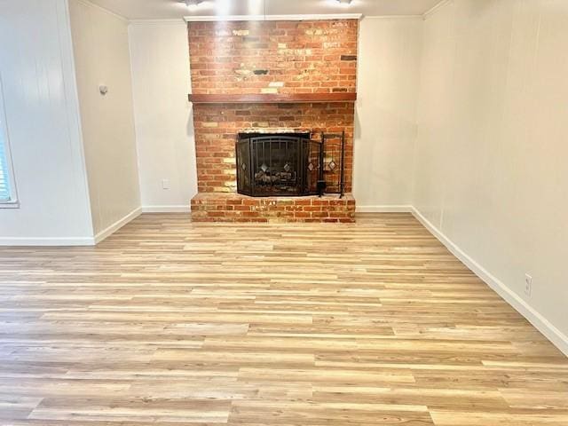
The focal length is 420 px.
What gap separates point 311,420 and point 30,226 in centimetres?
375

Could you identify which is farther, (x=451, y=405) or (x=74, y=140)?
(x=74, y=140)

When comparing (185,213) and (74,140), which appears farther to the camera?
(185,213)

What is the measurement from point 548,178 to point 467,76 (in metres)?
1.57

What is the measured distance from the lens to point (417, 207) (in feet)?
17.1

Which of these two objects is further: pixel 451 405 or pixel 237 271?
pixel 237 271

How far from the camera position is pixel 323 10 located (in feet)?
15.4

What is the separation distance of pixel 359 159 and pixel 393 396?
382 cm

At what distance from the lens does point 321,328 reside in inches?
101

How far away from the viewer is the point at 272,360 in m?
2.23

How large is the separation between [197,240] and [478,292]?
2722 mm

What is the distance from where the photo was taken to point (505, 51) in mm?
2975

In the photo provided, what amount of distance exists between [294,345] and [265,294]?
73 cm

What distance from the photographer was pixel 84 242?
4.25 meters

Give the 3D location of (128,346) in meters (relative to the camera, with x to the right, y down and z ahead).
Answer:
(-0.89, 0.77, 2.39)

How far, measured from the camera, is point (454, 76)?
3971 millimetres

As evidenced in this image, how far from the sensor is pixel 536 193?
8.43 feet

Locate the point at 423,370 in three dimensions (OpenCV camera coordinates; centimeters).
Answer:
(72, 81, 214)

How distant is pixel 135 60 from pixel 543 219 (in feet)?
15.7

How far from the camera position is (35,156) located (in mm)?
4082

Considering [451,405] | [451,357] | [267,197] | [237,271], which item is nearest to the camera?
[451,405]

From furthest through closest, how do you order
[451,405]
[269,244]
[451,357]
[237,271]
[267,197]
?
[267,197] > [269,244] > [237,271] > [451,357] > [451,405]

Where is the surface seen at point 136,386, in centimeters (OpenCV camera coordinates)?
(-72, 85, 204)
